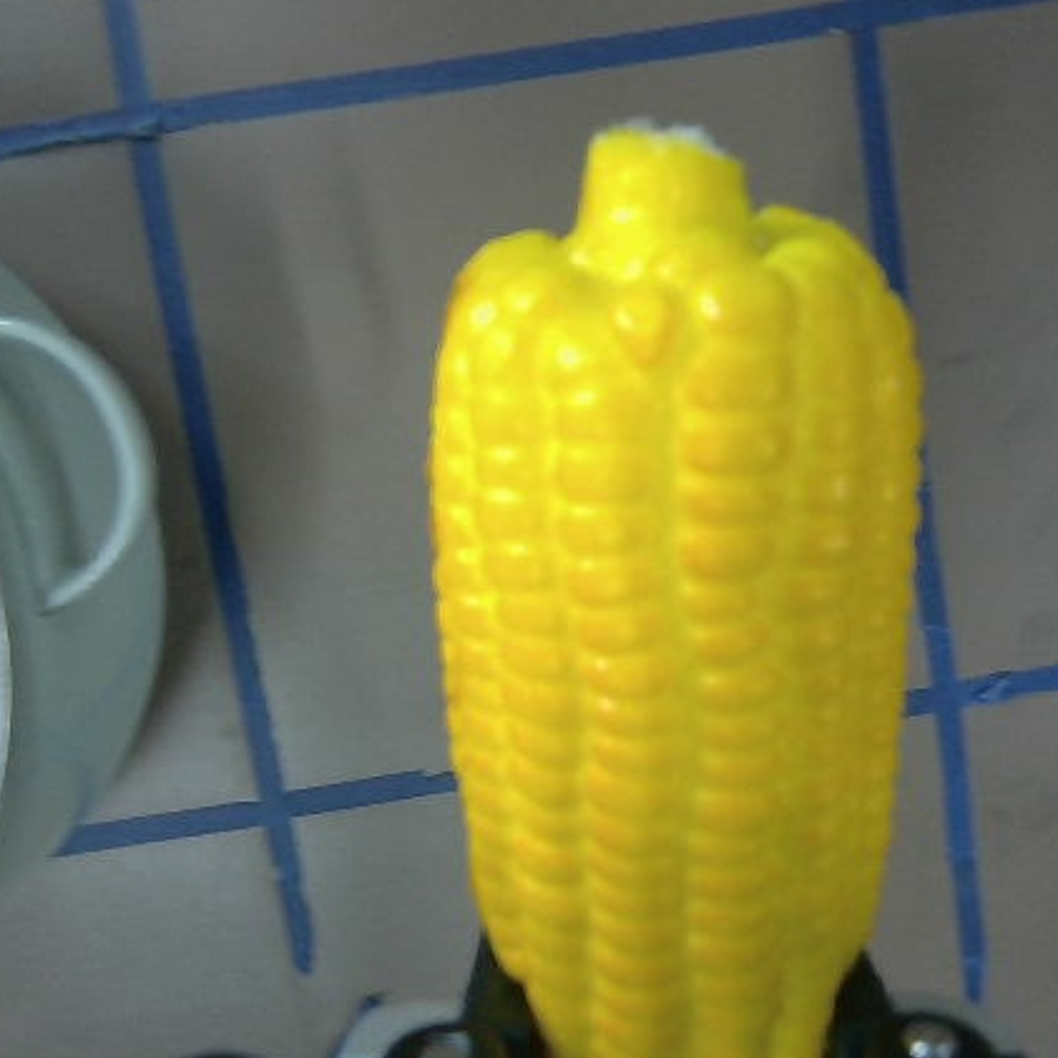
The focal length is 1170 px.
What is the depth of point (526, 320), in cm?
9.6
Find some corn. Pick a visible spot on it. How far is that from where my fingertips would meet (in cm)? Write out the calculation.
Where the fingertips would meet: at (659, 949), depth ≈ 16.0 cm
Corn: at (677, 451), depth ≈ 9.3 cm
Ahead = object depth − fingertip depth = 9.3 − 16.0 = -6.7 cm
Right of the fingertips ≈ -0.4 cm
Down from the fingertips ≈ -6.4 cm
Total distance = √(ahead² + right² + down²) = √((-6.7)² + (-0.4)² + (-6.4)²) = 9.3 cm
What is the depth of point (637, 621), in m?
0.10
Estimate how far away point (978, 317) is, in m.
0.40
